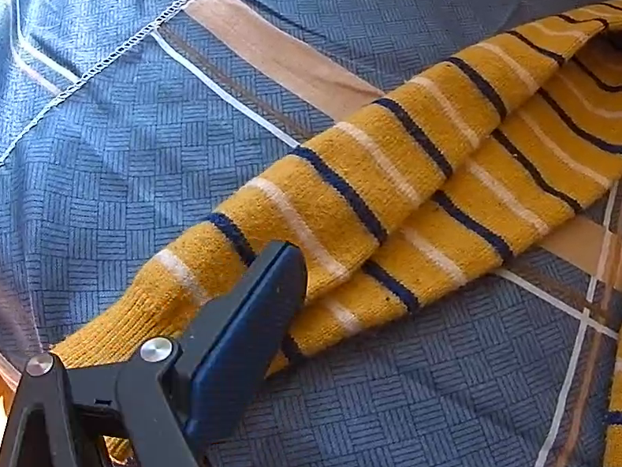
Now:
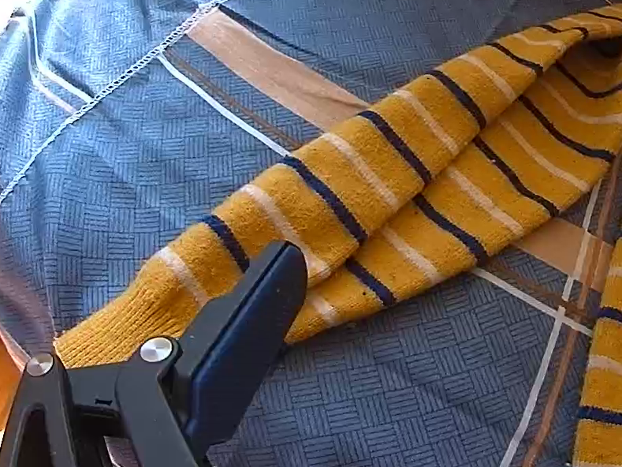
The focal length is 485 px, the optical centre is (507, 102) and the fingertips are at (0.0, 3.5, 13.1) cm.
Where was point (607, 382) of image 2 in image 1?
out of view
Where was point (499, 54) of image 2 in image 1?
[519, 43]
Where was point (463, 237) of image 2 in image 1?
[488, 236]
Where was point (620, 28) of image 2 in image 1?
out of view
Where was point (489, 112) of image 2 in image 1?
[511, 103]
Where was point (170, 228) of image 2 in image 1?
[167, 225]
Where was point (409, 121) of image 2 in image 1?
[429, 111]
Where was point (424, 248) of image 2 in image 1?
[448, 247]
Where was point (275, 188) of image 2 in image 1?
[288, 183]
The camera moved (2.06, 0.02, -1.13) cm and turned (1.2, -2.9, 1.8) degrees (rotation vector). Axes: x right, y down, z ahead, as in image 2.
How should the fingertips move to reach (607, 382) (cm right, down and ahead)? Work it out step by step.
Match in image 1: out of view, so can't triangulate
Estimated depth ≈ 15.8 cm
Right of the camera ≈ 3.8 cm
Down from the camera ≈ 10.5 cm
Offset = (right, down, depth) - fingertips = (3.8, 10.5, 15.8) - (0.0, 3.5, 13.1) = (3.8, 7.0, 2.7) cm
Between the fingers? no
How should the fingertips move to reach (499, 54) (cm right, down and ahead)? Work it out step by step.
Match in image 1: (519, 43)
Lens distortion: small
Without the rotation = (519, 43) rotated by (-1.2, 2.9, -1.8) degrees = (542, 52)
Parallax in x = 542 - 499 = 43 px
Pixels from centre = 542 - 507 = 35 px
Depth = (focal length × move right - pixels from centre × move ahead) / parallax = (485 × 2.06 - 35 × (-1.13)) / 43 = (999.1 - (-39.55)) / 43 = 1038.65 / 43 = 24.2 cm
Right of the camera = (x - centre x) × depth / focal length = (499 - 507) × 24.2 / 485 = -0.4 cm
Down from the camera = (y - centre y) × depth / focal length = (54 - 102) × 24.2 / 485 = -2.4 cm
Offset = (right, down, depth) - fingertips = (-0.4, -2.4, 24.2) - (0.0, 3.5, 13.1) = (-0.4, -5.9, 11.1) cm
Between the fingers? no
